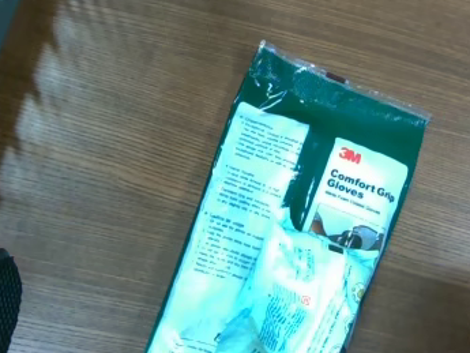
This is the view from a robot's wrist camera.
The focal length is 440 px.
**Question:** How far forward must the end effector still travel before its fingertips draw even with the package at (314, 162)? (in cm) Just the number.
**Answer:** 18.5

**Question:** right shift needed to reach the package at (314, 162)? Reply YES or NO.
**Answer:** YES

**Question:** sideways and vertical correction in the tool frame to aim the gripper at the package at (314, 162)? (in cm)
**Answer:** right by 4.3; down by 8.8

